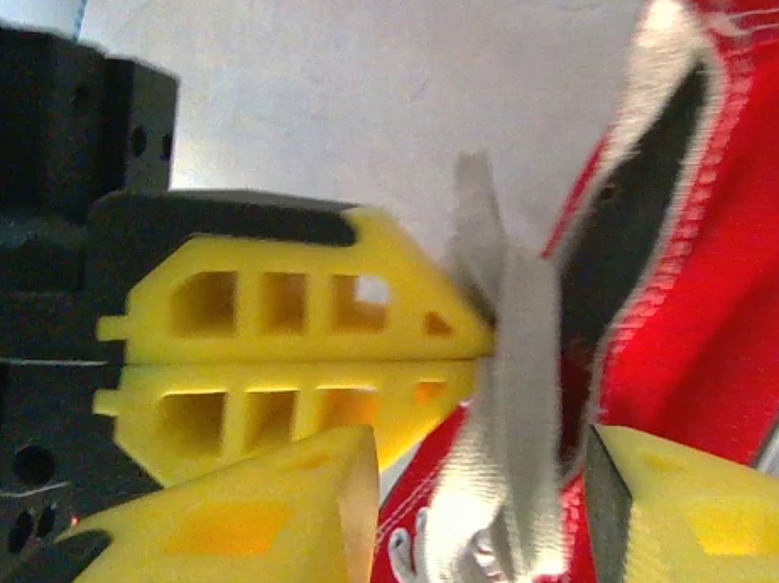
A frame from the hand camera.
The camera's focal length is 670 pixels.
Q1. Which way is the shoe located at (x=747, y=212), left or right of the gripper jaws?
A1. right

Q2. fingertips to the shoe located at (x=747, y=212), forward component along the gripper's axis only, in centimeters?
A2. 4.2

